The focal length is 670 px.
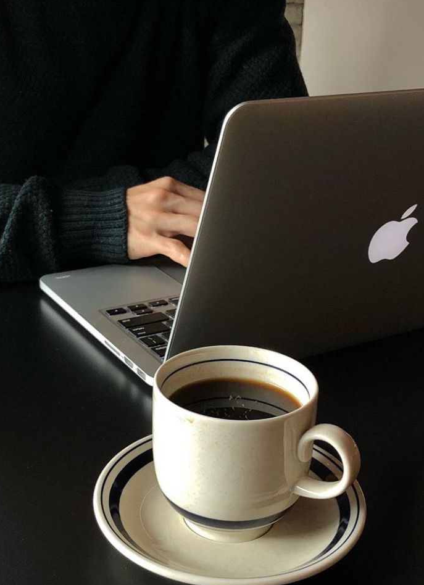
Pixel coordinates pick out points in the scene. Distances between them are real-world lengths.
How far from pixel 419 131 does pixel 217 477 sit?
34cm

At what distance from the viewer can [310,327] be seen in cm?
64

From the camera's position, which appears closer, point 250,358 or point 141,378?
point 250,358

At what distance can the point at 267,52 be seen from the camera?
4.22 ft

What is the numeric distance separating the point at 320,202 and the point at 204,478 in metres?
0.25

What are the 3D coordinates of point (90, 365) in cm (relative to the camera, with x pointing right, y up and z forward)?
(-12, -7, 65)

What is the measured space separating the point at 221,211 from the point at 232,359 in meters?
0.12

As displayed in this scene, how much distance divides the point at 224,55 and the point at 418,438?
38.7 inches

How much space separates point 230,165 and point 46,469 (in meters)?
0.26

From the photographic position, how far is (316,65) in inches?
106

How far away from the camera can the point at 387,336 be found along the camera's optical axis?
728 millimetres

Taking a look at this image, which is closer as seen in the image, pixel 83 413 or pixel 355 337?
pixel 83 413

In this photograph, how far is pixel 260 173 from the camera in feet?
1.63

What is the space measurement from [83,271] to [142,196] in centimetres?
15

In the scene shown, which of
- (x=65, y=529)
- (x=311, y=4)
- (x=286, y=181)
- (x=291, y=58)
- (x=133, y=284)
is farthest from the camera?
(x=311, y=4)

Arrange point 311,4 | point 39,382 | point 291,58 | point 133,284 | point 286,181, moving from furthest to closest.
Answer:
1. point 311,4
2. point 291,58
3. point 133,284
4. point 39,382
5. point 286,181

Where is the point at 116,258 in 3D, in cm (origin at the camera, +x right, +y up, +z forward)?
(-13, 5, 91)

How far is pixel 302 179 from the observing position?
20.3 inches

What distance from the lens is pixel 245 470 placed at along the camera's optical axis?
0.38 metres

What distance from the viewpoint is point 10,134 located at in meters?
1.25

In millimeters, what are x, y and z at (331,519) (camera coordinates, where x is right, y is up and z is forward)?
(74, -141, 419)

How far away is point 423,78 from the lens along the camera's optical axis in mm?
2330

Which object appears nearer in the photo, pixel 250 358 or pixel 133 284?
pixel 250 358
